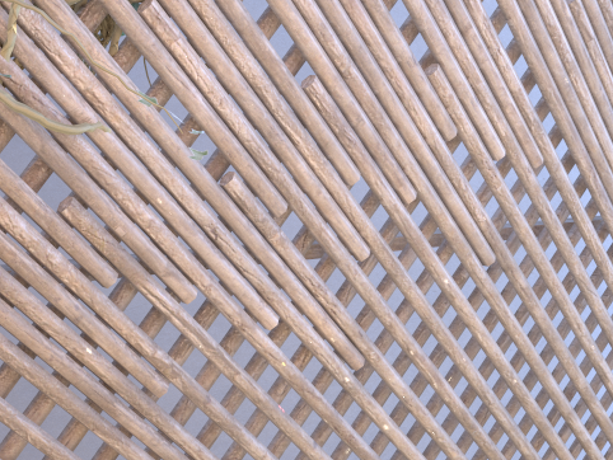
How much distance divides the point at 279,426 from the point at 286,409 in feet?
5.40

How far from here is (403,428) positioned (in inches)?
156

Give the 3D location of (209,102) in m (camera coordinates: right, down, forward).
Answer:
(-0.16, -0.20, 1.91)

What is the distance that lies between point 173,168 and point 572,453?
57.8 inches

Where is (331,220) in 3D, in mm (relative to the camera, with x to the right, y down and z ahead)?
(48, -12, 2081)

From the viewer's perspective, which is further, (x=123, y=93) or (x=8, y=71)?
(x=123, y=93)

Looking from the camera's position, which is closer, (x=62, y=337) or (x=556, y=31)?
(x=62, y=337)

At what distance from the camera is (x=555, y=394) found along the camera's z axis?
8.47 ft

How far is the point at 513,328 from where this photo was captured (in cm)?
245

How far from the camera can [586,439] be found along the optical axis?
269 centimetres

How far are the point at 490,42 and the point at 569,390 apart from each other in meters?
0.93

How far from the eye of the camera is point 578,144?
8.23 ft

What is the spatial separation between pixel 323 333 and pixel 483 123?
56 cm

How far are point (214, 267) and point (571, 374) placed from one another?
43.9 inches

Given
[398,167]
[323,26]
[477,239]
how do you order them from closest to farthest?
[323,26]
[398,167]
[477,239]

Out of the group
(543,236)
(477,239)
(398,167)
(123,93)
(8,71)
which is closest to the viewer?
(8,71)

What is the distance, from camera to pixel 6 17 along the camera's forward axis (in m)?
1.67

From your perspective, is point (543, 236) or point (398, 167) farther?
point (543, 236)

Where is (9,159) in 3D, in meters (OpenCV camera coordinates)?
(-0.81, -0.17, 3.12)

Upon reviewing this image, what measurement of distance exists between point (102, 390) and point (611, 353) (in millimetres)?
1565

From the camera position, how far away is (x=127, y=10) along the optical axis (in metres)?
1.78

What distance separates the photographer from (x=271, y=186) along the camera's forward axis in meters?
1.98

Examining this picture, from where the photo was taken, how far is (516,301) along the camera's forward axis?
420 cm
